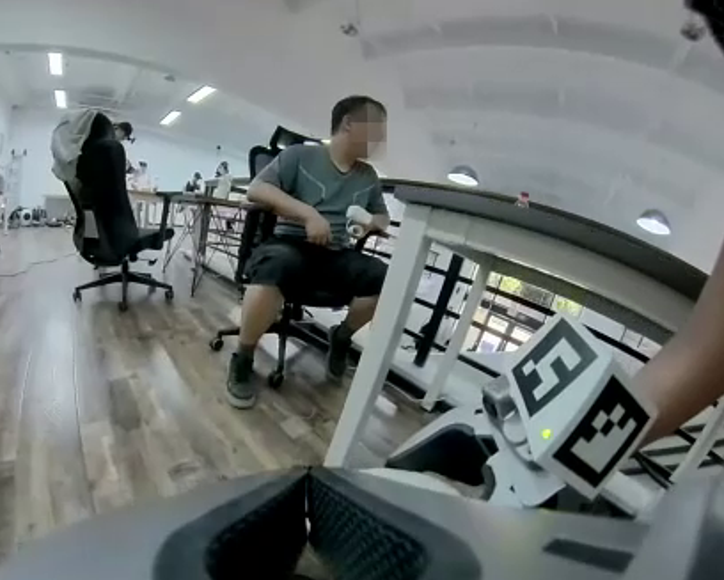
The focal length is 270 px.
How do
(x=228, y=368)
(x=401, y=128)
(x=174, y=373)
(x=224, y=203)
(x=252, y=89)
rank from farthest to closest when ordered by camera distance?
1. (x=401, y=128)
2. (x=252, y=89)
3. (x=224, y=203)
4. (x=228, y=368)
5. (x=174, y=373)

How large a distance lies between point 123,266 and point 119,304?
32.7 cm

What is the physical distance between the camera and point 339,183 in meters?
1.023

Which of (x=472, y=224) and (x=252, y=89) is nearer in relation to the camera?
(x=472, y=224)

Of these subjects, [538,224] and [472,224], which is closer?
[538,224]

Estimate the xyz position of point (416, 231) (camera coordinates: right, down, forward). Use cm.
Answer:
(9.8, -10.6, 49.3)

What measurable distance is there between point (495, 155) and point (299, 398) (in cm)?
644.3

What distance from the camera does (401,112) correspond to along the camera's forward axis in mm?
5050

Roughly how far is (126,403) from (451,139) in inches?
266.03

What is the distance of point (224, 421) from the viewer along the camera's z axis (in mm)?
725

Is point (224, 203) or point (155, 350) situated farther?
point (224, 203)

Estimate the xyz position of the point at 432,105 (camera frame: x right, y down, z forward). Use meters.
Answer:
(1.442, -3.539, 4.820)

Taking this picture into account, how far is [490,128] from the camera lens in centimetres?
483.0

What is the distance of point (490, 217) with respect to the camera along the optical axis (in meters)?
0.413

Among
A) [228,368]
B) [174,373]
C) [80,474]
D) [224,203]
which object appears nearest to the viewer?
[80,474]

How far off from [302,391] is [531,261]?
96.1 centimetres

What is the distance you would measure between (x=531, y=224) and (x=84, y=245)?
1910 mm

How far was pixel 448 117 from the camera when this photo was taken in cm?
501.1

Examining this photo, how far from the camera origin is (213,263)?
2.678 metres

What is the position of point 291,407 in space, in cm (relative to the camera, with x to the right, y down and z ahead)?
(-25.9, 44.9, 92.8)

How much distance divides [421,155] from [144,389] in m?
6.606

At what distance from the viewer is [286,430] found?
0.794 m

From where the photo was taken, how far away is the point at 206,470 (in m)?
0.520
